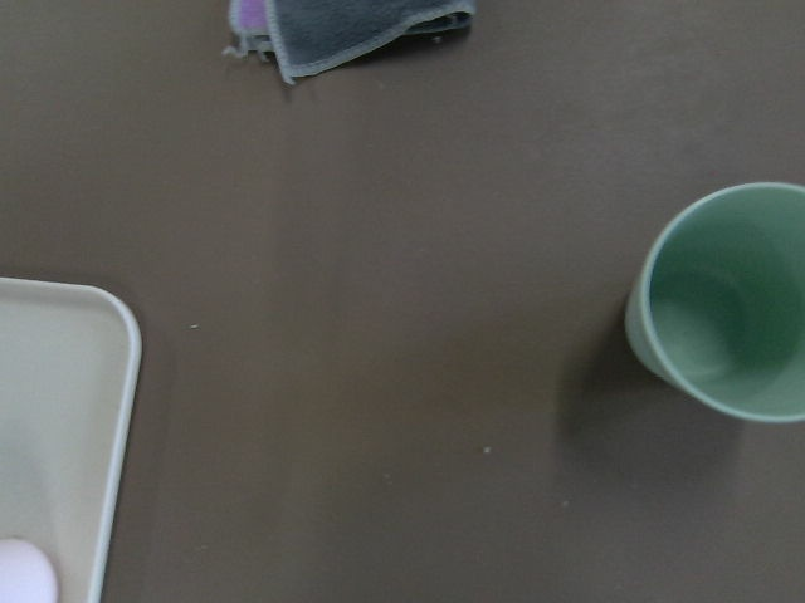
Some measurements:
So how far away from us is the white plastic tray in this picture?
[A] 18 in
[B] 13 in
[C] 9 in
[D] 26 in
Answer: [B]
